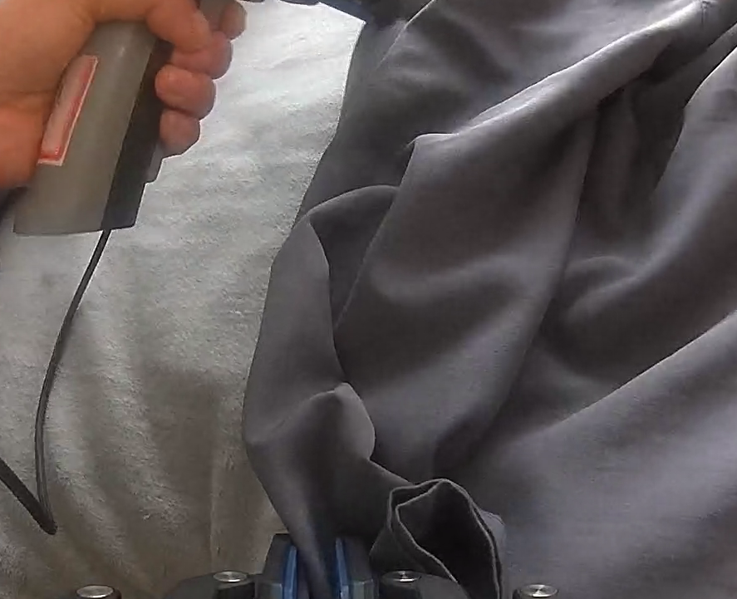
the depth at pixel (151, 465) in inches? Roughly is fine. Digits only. 9
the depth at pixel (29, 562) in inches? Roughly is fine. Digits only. 8
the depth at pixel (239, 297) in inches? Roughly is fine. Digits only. 10
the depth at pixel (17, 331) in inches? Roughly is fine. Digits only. 12
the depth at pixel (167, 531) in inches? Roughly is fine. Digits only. 8
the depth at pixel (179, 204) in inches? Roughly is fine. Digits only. 13
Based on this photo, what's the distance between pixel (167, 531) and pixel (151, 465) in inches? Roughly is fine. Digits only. 1
